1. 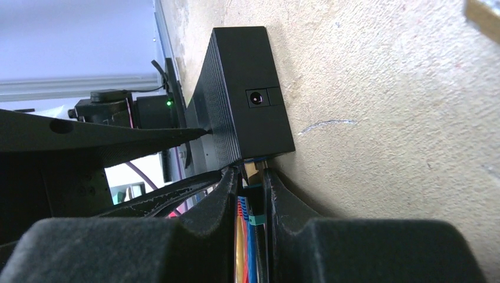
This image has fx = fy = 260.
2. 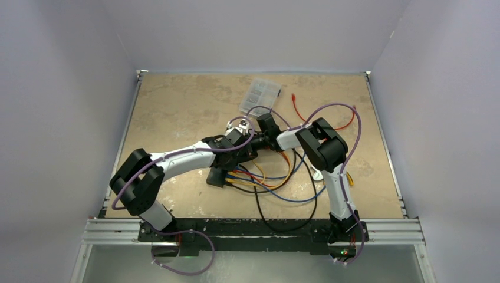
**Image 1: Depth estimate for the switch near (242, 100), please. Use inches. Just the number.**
4.7

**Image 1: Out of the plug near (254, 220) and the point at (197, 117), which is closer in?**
plug near (254, 220)

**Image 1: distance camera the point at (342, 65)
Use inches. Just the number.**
3.4

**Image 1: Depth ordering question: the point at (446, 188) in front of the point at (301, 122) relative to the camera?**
yes

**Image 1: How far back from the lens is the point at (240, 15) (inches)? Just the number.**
6.3

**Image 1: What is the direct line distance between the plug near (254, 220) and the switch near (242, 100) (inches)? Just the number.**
2.6

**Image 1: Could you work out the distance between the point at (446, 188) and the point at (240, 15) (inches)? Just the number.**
5.7

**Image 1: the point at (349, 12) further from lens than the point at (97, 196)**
no

